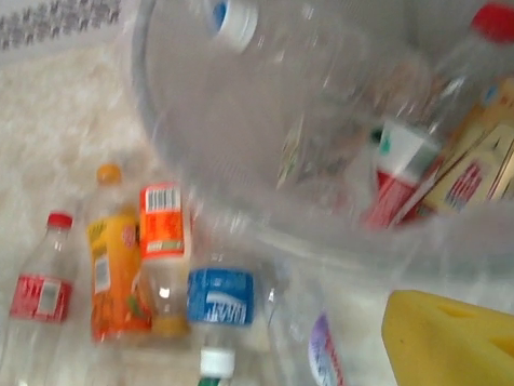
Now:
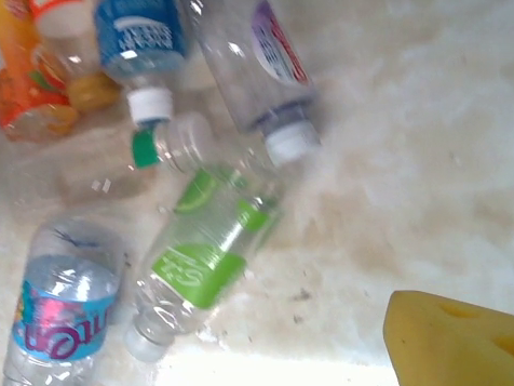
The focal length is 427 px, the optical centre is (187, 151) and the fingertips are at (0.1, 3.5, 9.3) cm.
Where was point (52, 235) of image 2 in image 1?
out of view
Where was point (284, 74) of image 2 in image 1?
[329, 385]
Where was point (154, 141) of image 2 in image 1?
out of view
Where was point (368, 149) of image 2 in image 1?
out of view
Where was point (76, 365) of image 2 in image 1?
out of view
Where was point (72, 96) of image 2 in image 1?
[156, 328]
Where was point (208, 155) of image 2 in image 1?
out of view
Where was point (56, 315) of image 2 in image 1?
out of view
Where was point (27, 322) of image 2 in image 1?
out of view
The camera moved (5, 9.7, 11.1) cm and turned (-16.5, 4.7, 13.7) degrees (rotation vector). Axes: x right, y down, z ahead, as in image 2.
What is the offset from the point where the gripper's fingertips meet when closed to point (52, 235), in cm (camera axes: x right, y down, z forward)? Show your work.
Same point in image 1: out of view, so can't triangulate
Estimated depth ≈ 30.8 cm
Right of the camera = (x - centre x) · depth / focal length = (52 - 187) · 30.8 / 427 = -9.7 cm
Down from the camera = (y - centre y) · depth / focal length = (235 - 151) · 30.8 / 427 = 6.1 cm
From the fingertips = (right, down, depth) - fingertips = (-9.7, 6.1, 30.8) - (0.1, 3.5, 9.3) = (-9.8, 2.6, 21.5) cm
Is that point where the fingertips would close? no
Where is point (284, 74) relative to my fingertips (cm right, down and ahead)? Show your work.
Same point in image 1: (329, 385)
Lens distortion: small
Corrected for the turn = (329, 385) rotated by (16.5, -4.7, -13.7) degrees = (311, 210)
Shift in y = 210 - 74 = 136 px
Pixels from centre = 210 - 151 = 59 px
Depth = (focal length · move down - pixels from centre · move ahead) / shift = (427 · 9.7 - 59 · 11.1) / 136 = (4141.9 - 654.9) / 136 = 3487 / 136 = 25.6 cm
Right of the camera = (x - centre x) · depth / focal length = (284 - 187) · 25.6 / 427 = 5.8 cm
Down from the camera = (y - centre y) · depth / focal length = (74 - 151) · 25.6 / 427 = -4.6 cm
From the fingertips = (right, down, depth) - fingertips = (5.8, -4.6, 25.6) - (0.1, 3.5, 9.3) = (5.7, -8.1, 16.3) cm
Is that point where the fingertips would close? no
